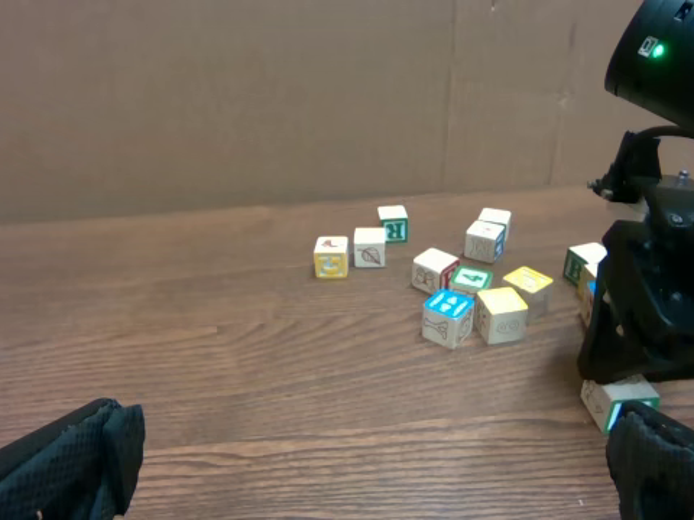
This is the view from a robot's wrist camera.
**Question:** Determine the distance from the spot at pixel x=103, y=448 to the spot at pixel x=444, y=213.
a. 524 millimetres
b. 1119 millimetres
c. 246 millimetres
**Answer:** a

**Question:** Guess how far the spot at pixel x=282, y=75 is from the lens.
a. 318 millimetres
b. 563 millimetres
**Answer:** b

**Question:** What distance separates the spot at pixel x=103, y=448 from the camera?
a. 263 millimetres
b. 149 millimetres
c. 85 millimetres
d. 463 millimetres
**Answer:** c

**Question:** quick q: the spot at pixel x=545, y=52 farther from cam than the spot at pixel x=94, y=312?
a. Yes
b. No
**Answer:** a

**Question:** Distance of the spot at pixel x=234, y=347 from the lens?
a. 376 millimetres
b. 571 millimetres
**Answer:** a

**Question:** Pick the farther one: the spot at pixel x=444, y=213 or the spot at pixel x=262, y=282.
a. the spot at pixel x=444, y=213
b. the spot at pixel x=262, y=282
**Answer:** a

